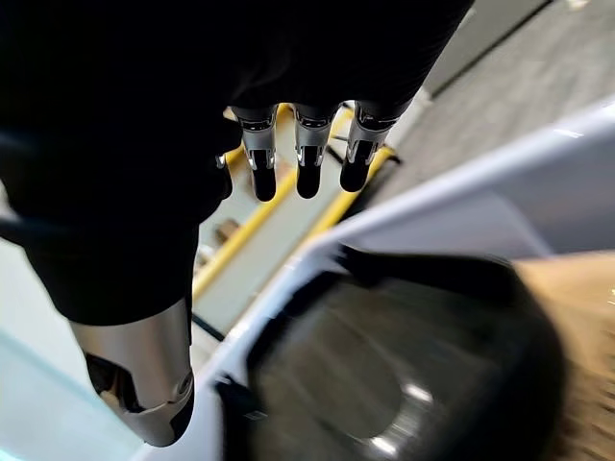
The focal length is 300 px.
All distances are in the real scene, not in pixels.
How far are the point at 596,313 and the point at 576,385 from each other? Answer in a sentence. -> Between the point at 596,313 and the point at 576,385, the distance is 31mm.
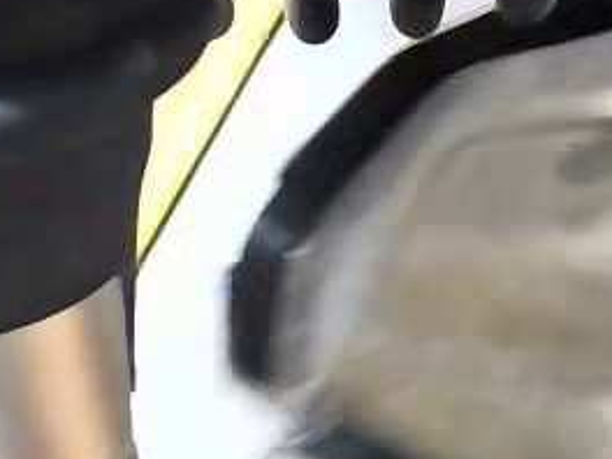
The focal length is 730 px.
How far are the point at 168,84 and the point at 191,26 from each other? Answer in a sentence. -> Between the point at 168,84 and the point at 191,26, the distance is 5mm.
